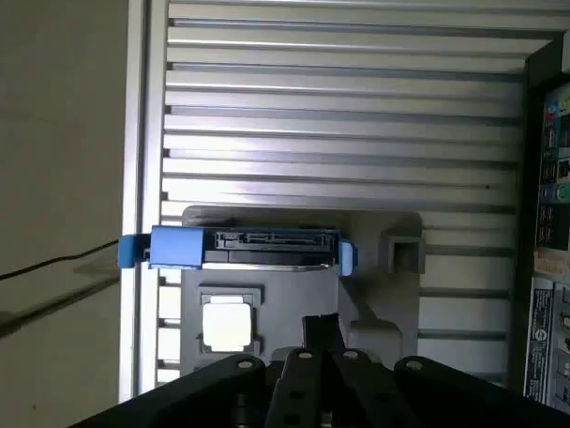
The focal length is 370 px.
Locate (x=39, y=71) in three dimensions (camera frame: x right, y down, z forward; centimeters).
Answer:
(-76.8, -44.5, 116.6)

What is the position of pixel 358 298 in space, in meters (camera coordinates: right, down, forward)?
(0.051, 0.058, 0.254)

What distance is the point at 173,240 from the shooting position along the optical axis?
0.183 m

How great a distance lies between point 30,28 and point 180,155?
120.2cm

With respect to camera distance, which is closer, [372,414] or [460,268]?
[372,414]

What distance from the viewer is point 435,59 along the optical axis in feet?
1.087

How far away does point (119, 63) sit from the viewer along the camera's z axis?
3.757 feet

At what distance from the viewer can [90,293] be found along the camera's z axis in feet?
3.730

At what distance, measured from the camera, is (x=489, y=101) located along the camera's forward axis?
0.330 meters

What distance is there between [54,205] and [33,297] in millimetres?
294

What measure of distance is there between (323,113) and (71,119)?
1093 mm

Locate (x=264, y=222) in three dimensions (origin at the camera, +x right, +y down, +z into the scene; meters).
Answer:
(-0.018, 0.008, 0.334)

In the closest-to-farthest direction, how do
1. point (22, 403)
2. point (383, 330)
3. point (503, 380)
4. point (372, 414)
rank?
point (372, 414), point (383, 330), point (503, 380), point (22, 403)

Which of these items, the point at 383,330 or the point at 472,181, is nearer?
the point at 383,330

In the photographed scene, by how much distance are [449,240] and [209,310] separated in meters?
0.222

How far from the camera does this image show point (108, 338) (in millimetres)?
1135

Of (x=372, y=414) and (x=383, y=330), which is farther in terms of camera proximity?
(x=383, y=330)

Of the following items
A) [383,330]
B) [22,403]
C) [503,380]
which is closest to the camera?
[383,330]

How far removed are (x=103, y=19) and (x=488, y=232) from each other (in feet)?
4.158

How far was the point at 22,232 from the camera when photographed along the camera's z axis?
3.808ft

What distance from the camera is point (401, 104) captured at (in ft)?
1.092

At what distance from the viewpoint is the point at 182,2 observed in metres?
0.343

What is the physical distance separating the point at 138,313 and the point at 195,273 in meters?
0.068
